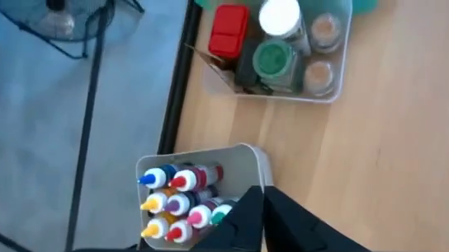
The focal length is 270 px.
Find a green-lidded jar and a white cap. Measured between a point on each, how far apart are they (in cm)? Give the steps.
Green-lidded jar: at (276, 60), depth ≈ 29.0 cm
White cap: at (280, 13), depth ≈ 28.7 cm
Difference across the image ≈ 5.0 cm
Depth difference = 29.0 - 28.7 = 0.3 cm
Straight-line distance = √(difference across the image² + depth difference²) = √(5.0² + 0.3²) = 5.0 cm
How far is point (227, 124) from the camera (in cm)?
43.2
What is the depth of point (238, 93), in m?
0.413
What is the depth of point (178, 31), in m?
1.441
